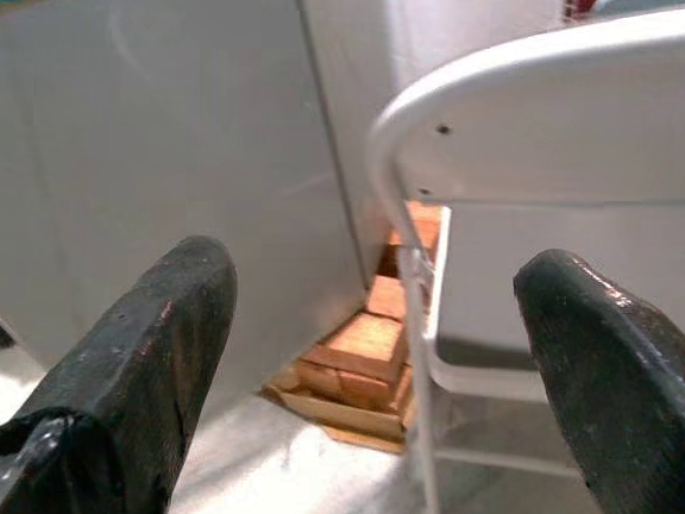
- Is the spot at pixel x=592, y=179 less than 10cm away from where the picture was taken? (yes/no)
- no
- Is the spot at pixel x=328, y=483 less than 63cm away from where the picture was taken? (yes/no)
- no
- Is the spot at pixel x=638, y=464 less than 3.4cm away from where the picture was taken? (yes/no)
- no
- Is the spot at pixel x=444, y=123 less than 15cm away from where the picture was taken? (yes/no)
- no
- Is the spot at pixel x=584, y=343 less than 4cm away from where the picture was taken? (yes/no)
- no
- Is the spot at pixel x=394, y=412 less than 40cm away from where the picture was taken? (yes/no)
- no
